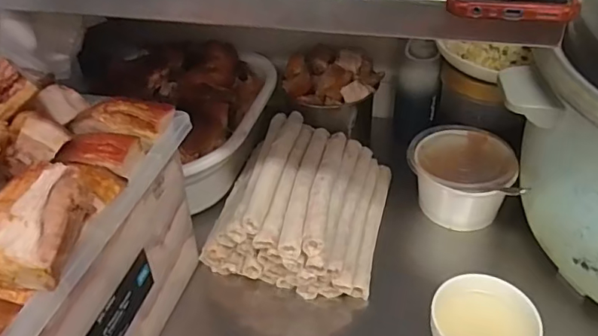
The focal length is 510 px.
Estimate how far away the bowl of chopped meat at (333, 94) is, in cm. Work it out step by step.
Edge pixels: (283, 75), (372, 105)
True size ~ 14.6 cm
Size in pixels = sqrt((372 - 283)**2 + (105 - 75)**2) = 94 px
Distance = focal length * true size / size in pixels = 510 * 14.6 / 94 = 79.2 cm
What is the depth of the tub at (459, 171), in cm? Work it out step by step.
Edge pixels: (407, 162), (519, 163)
True size ~ 15.8 cm
Size in pixels = sqrt((519 - 407)**2 + (163 - 162)**2) = 112 px
Distance = focal length * true size / size in pixels = 510 * 15.8 / 112 = 71.9 cm
